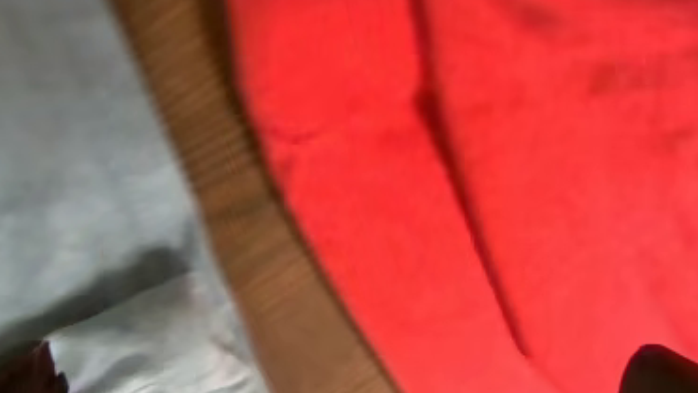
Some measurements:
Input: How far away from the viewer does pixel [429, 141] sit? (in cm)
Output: 19.9
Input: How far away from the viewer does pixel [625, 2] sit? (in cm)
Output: 19.9
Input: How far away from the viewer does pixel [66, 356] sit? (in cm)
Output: 20.0
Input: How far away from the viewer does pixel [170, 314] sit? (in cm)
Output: 20.2
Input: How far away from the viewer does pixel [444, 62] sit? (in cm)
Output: 18.3
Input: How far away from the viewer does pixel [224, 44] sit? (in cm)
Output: 18.4
